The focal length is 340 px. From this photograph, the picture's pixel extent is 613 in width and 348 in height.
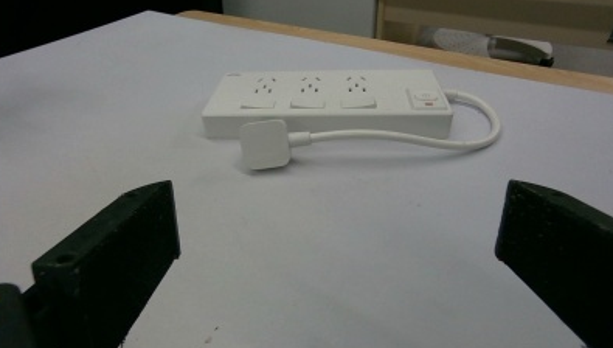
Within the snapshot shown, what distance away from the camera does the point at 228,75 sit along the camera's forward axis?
1.149 feet

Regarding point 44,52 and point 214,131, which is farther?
point 44,52

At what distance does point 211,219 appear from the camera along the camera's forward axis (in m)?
0.230

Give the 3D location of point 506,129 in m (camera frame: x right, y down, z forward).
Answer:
(0.174, -0.039, 0.292)

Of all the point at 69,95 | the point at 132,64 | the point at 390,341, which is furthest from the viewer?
the point at 132,64

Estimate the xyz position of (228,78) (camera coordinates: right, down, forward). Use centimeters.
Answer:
(-7.9, -9.8, 34.3)

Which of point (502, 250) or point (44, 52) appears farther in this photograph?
point (44, 52)

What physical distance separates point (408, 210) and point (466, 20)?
4.486 feet

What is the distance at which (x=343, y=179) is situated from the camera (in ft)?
0.838

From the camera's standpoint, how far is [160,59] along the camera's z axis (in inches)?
18.03

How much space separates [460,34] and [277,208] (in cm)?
194.8

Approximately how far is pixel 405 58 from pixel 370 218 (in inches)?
10.58

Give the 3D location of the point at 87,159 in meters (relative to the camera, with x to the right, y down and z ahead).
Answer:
(-0.191, -0.013, 0.292)

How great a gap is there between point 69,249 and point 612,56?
231.5cm

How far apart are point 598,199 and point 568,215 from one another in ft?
0.678

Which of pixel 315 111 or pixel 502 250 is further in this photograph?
pixel 315 111

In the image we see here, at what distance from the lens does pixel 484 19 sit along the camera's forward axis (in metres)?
1.273

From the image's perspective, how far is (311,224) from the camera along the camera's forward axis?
22.3 centimetres

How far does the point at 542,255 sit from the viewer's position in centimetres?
8.1

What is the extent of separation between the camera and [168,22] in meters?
0.589

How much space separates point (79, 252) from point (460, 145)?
0.261 meters

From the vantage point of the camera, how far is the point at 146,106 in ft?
1.181

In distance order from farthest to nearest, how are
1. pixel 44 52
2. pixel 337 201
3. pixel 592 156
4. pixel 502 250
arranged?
pixel 44 52
pixel 592 156
pixel 337 201
pixel 502 250
